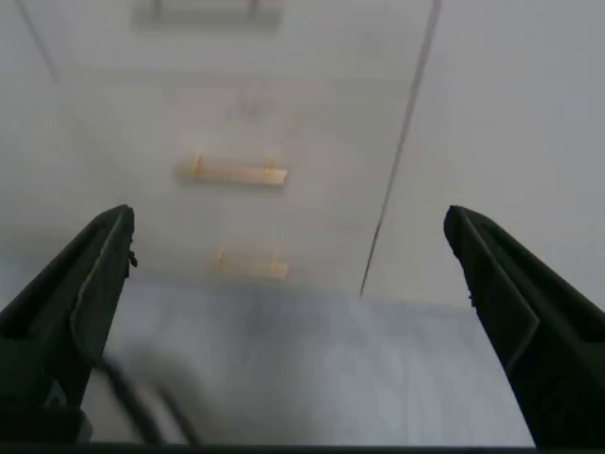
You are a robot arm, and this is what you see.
Query: how far behind the spot at x=164, y=27, depth-wise, is the spot at x=376, y=232 in mm? Number only.
Result: 268
Query: Roughly how far is the spot at x=526, y=40 from the spot at x=376, y=232 in the actual scene in mm? Number only.
Result: 345
Query: Could you estimate how much farther the spot at x=359, y=279 is from the camera than the spot at x=526, y=40 in mm? Number only.
Result: 419
Query: Report the depth value at the spot at x=127, y=360. In mm, please. Number only.
Result: 774
